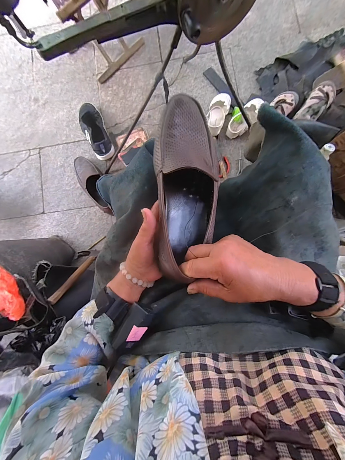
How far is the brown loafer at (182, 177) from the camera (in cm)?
30.2
